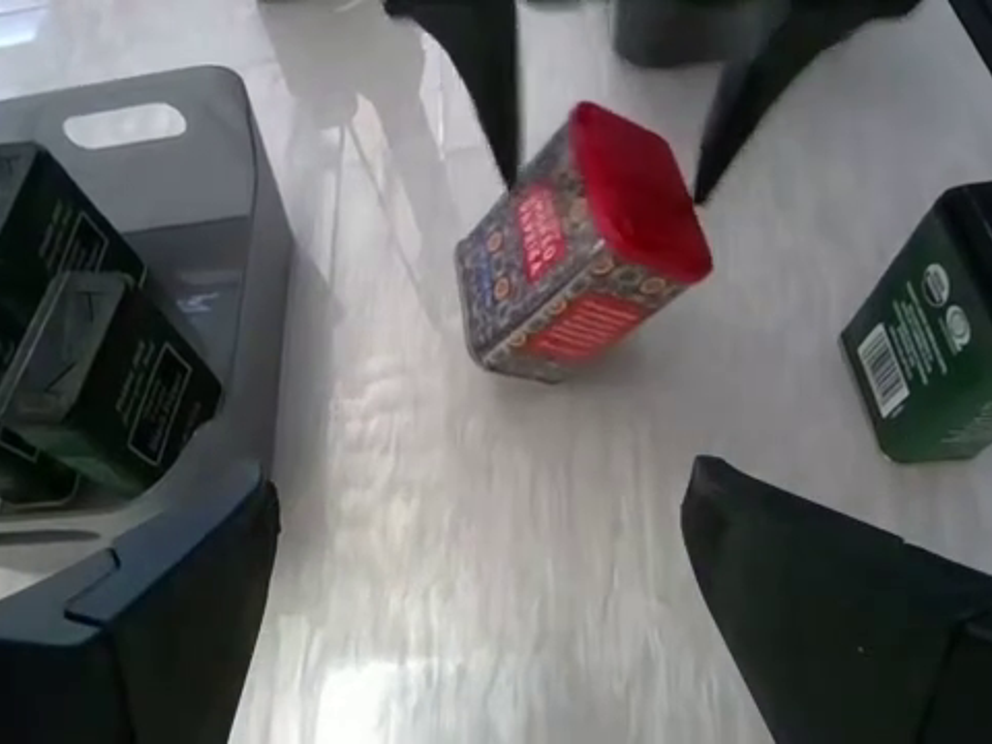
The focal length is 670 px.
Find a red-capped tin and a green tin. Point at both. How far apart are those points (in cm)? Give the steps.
Red-capped tin: at (587, 257), depth ~ 20.1 cm
Green tin: at (959, 311), depth ~ 19.4 cm
Gap in the image plane ~ 10.9 cm
Depth gap = 20.1 - 19.4 = 0.7 cm
Total distance = sqrt(gap in the image plane**2 + depth gap**2) = sqrt(10.9**2 + 0.7**2) = 10.9 cm
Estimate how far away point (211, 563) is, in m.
0.078
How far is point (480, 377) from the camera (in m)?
0.289
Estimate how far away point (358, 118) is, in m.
0.382
